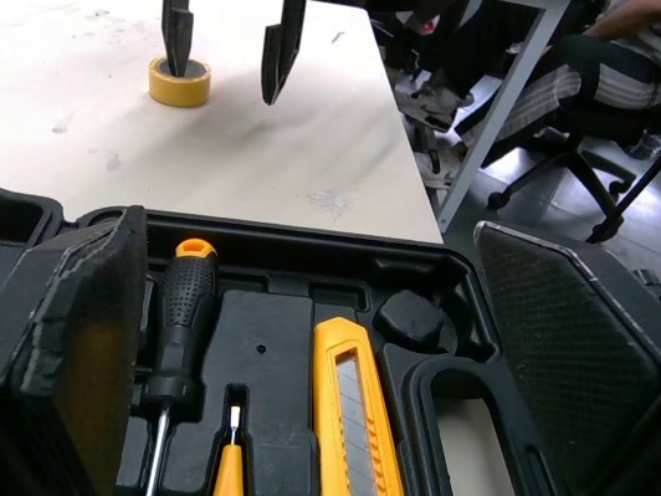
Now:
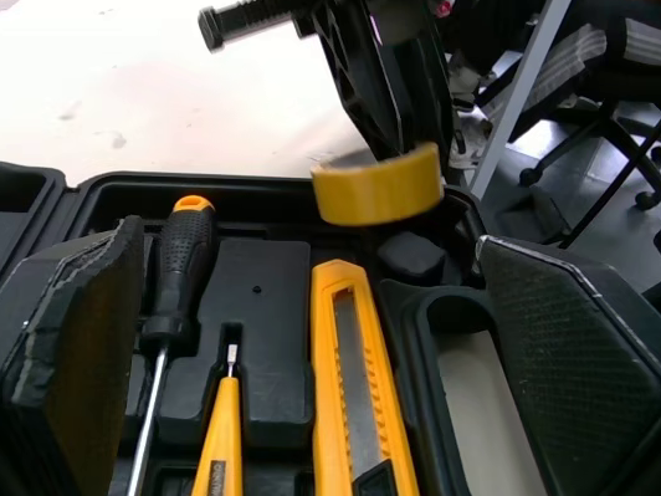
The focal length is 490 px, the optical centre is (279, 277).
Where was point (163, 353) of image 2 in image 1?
[164, 415]
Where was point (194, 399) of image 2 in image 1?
[198, 470]
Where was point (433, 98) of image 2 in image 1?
moved
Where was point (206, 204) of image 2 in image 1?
[210, 250]
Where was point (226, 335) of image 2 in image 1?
[230, 397]
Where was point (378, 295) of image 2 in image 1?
[380, 359]
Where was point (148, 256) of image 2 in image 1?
[149, 302]
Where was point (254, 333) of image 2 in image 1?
[258, 397]
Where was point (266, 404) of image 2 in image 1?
[271, 478]
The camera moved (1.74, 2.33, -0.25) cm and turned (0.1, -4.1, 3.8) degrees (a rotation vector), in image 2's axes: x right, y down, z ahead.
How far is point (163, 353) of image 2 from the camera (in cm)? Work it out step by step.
In image 1: (164, 415)
Lens distortion: small
With the camera's turn undone = (164, 415) rotated by (-0.1, 4.1, -3.8) degrees = (210, 420)
Shift in y = 420 − 353 = 67 px
Pixels from centre = 420 − 277 = 143 px
Depth = (focal length × move down − pixels from centre × move ahead) / shift = (490 × 2.33 − 143 × (-0.25)) / 67 = (1141.7 − (-35.75)) / 67 = 1177.45 / 67 = 17.6 cm
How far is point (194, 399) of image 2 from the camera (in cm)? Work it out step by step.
In image 1: (198, 470)
Lens distortion: small
With the camera's turn undone = (198, 470) rotated by (-0.1, 4.1, -3.8) degrees = (246, 473)
Shift in y = 473 − 399 = 74 px
Pixels from centre = 473 − 277 = 196 px
Depth = (focal length × move down − pixels from centre × move ahead) / shift = (490 × 2.33 − 196 × (-0.25)) / 74 = (1141.7 − (-49)) / 74 = 1190.7 / 74 = 16.1 cm
